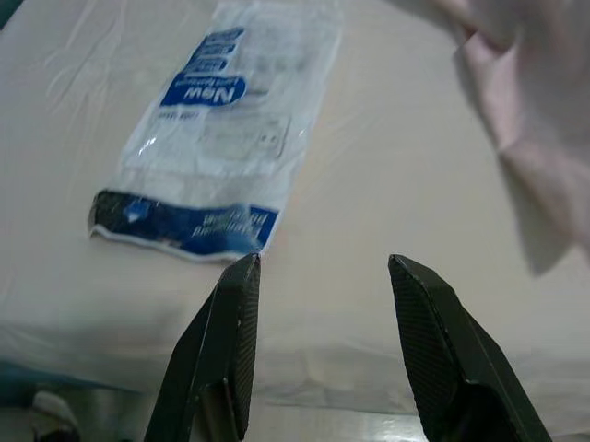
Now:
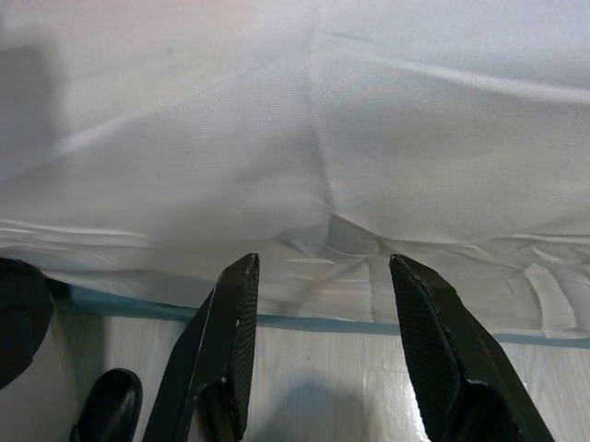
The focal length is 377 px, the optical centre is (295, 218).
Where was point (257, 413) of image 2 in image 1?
out of view
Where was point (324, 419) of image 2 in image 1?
out of view
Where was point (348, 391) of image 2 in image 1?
out of view
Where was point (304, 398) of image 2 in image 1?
out of view
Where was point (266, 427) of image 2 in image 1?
out of view
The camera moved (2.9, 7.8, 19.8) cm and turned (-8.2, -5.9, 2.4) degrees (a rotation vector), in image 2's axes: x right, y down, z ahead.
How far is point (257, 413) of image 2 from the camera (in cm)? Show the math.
In image 1: out of view, so can't triangulate
Depth by eye ≈ 50.5 cm
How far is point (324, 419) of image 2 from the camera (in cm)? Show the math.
In image 1: out of view, so can't triangulate
Depth by eye ≈ 49.4 cm
